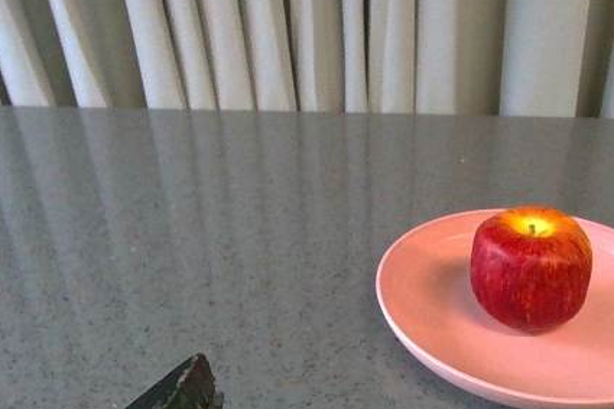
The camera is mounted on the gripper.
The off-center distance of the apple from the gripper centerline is 63 millimeters to the right.
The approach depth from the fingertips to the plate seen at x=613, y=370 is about 158 millimeters.
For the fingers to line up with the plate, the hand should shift 111 millimeters to the right.
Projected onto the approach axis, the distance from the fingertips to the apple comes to 177 millimeters.
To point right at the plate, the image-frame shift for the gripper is down.
